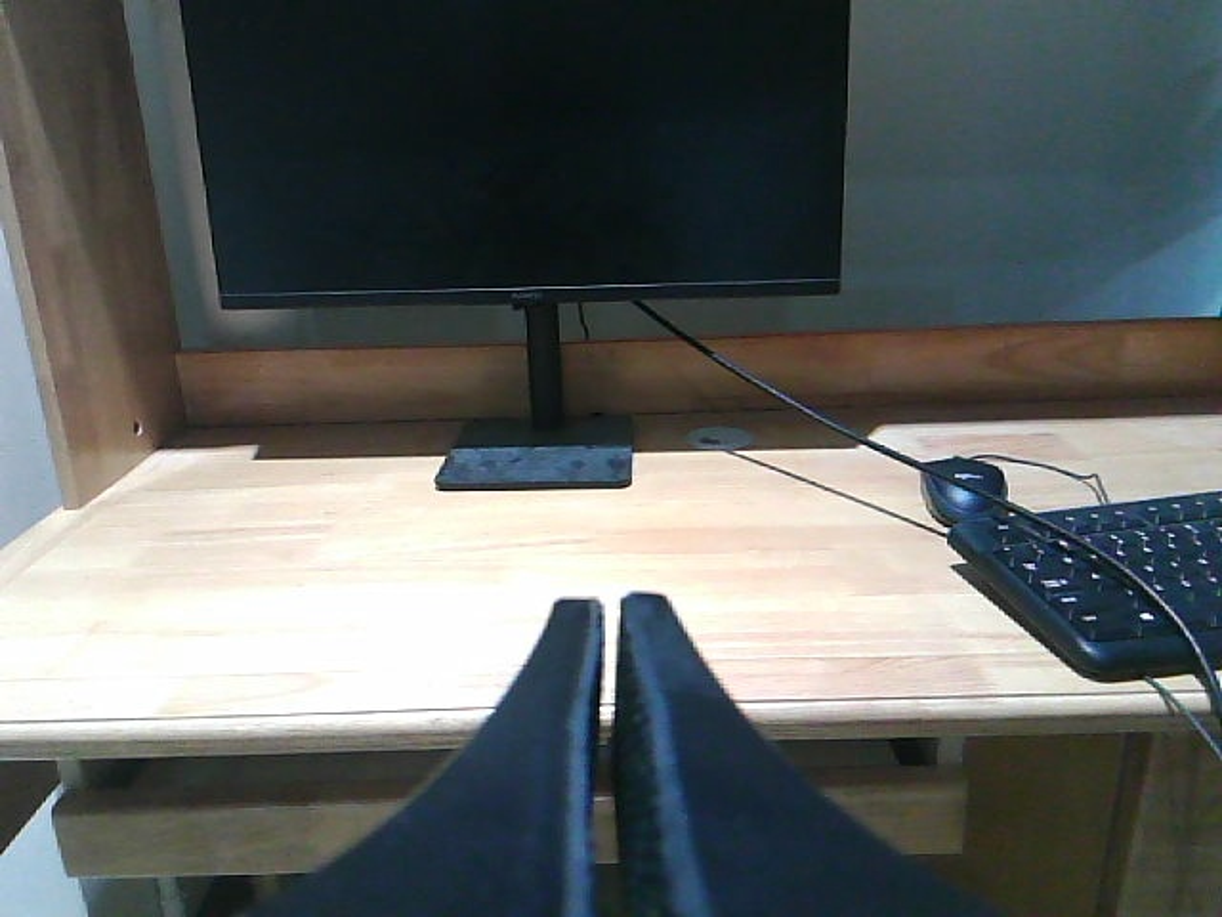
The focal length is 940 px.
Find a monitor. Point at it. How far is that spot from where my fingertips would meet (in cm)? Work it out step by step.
Where the fingertips would meet: pixel (613, 665), depth ≈ 12.0 cm
Monitor: pixel (516, 142), depth ≈ 79.6 cm
Ahead = object depth − fingertip depth = 79.6 − 12.0 = 67.6 cm
Right of the fingertips ≈ -8.1 cm
Down from the fingertips ≈ -27.2 cm
Total distance = √(ahead² + right² + down²) = √(67.6² + (-8.1)² + (-27.2)²) = 73.3 cm
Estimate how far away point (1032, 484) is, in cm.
79.9
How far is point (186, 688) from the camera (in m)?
0.55
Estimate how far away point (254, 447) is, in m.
0.93
